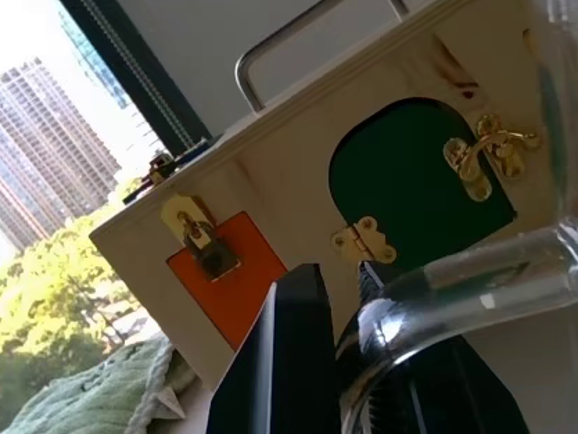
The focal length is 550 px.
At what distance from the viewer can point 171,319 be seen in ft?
0.867

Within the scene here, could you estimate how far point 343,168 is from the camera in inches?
9.73

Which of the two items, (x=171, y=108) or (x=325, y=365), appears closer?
(x=325, y=365)

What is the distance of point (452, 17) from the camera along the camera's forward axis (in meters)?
0.230

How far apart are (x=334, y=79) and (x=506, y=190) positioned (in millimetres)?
93

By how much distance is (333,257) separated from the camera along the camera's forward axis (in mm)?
257

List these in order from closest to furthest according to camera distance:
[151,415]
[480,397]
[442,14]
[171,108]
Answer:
[480,397], [442,14], [151,415], [171,108]

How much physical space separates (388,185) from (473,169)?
38 millimetres

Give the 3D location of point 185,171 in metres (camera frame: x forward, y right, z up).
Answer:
(0.247, -0.047, 0.020)

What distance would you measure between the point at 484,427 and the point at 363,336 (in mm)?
20

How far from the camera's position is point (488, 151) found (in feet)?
0.802

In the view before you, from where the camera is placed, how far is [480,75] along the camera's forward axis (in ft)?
0.774

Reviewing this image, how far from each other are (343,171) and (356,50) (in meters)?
0.052

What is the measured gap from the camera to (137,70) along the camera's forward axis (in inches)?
20.65

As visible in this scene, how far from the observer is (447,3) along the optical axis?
228 mm

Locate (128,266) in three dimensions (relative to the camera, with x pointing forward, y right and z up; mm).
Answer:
(257, -75, -23)

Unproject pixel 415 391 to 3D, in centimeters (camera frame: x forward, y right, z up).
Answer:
(6.6, 1.5, -2.1)

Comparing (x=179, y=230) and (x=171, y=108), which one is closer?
(x=179, y=230)

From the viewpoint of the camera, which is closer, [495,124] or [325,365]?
[325,365]

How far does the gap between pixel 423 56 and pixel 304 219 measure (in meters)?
0.088

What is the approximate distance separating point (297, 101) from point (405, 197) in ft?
0.215

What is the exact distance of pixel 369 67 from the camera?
23.7cm

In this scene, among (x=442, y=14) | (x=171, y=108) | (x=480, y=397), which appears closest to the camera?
(x=480, y=397)
